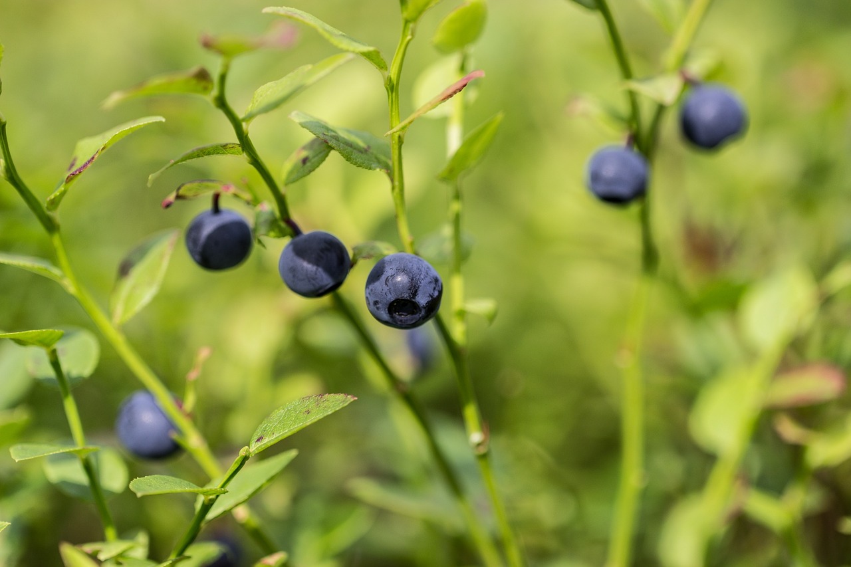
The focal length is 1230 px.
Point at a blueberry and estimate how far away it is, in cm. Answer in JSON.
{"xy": [403, 290], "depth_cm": 12.9}
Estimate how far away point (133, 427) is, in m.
0.162
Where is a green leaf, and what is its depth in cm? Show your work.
Pixel: (333, 36)
Endpoints: (264, 8), (386, 63)
Apparent span = √((386 − 264)² + (63 − 8)²) = 134 px
Real span ≈ 1.2 cm
Distance from the camera = focal length × real span ÷ apparent span = 1230 × 1.2 ÷ 134 = 11.0 cm
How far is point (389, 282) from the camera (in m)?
0.129
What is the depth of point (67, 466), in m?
0.158
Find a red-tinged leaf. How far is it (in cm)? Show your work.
Pixel: (437, 100)
Endpoints: (385, 135), (483, 70)
Apparent span = √((483 − 385)² + (135 − 70)²) = 118 px
Real span ≈ 1.1 cm
Distance from the camera = focal length × real span ÷ apparent span = 1230 × 1.1 ÷ 118 = 11.5 cm
